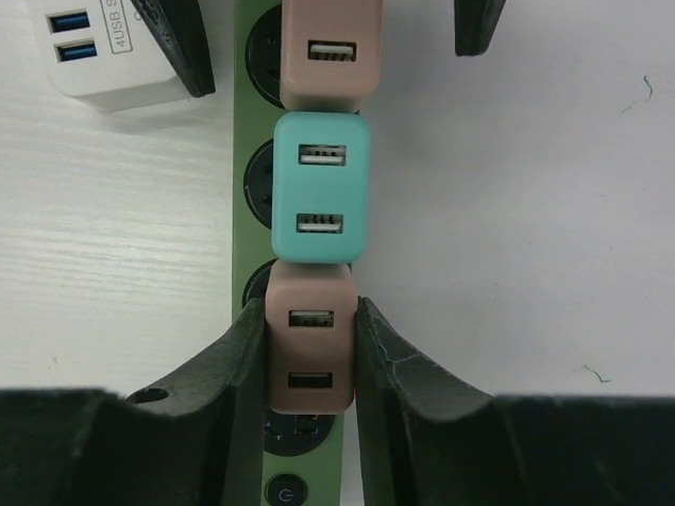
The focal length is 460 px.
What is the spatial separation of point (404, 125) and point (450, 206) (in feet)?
0.134

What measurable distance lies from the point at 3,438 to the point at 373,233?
0.587 feet

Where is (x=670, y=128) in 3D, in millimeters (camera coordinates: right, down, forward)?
(151, -57, 214)

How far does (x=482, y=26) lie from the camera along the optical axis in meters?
0.116

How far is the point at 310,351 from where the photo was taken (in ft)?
0.405

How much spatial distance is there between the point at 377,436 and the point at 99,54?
0.151 meters

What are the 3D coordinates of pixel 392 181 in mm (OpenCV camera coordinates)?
(24, -31, 202)

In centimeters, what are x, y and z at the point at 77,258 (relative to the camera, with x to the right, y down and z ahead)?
(-11.1, 0.3, 19.0)

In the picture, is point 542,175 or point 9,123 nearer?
point 9,123

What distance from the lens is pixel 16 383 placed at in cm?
19.5

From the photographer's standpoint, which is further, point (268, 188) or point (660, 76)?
point (660, 76)

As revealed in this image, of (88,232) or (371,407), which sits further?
(88,232)

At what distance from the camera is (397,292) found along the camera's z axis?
210 millimetres

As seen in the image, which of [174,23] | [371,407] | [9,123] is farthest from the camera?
[9,123]

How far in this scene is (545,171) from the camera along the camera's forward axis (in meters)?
0.210

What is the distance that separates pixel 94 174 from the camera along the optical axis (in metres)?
0.185

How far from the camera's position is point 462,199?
207mm

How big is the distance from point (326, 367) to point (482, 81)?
0.144 metres

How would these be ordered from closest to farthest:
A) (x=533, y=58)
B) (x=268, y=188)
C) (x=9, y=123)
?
(x=268, y=188) → (x=9, y=123) → (x=533, y=58)

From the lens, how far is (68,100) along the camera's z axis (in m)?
0.180

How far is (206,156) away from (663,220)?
21.2 cm

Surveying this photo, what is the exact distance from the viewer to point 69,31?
149 mm

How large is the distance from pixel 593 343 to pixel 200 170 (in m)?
0.201
